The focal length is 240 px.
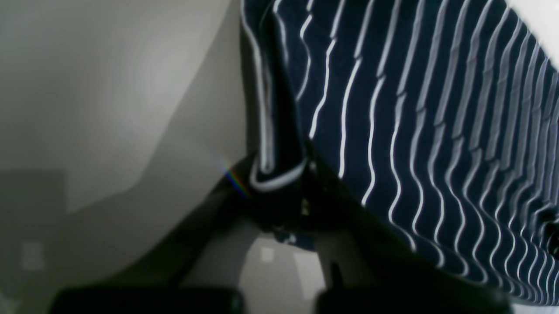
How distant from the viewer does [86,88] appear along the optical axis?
0.477 ft

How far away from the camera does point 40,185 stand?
135mm

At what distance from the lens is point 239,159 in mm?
169

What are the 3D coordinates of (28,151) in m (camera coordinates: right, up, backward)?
(-0.148, 0.005, -0.134)

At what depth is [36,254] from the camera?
132mm

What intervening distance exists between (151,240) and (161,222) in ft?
0.041

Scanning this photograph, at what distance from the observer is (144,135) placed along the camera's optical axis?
15.3cm

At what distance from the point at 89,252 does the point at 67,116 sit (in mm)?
83

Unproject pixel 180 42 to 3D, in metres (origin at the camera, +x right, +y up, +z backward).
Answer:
(-0.072, 0.081, -0.164)

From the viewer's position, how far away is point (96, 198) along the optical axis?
0.467 ft

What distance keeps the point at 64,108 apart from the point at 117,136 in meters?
0.033

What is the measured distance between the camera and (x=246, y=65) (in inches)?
6.91

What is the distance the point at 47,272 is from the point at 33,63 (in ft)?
0.406

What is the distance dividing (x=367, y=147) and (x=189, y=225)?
0.537ft

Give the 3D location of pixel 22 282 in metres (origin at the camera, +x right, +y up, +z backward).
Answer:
(-0.147, -0.069, -0.129)

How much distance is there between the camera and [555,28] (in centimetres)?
28.8

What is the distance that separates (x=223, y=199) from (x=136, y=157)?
0.109m

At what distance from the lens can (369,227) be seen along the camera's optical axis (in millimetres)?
62
